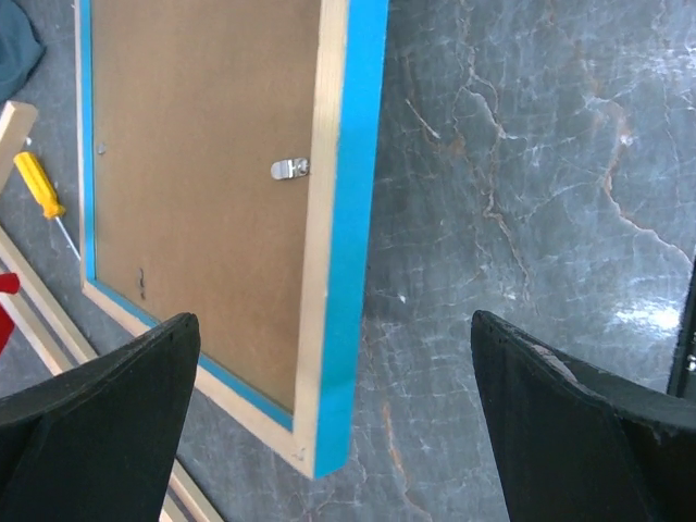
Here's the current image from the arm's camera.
In the real scene, point column 461, row 439 and point column 235, row 85 are separated by 26.5cm, point to point.
In the real scene, point column 527, row 211 and point column 446, row 65 are separated by 10.3cm, point to point.
In the real scene, point column 264, row 206 and point column 296, row 134 are separated by 3.9cm, point to point.
In camera coordinates, point column 446, row 65 has a depth of 29.2cm.
The camera's distance to point column 595, row 214 comes out to 27.2cm.
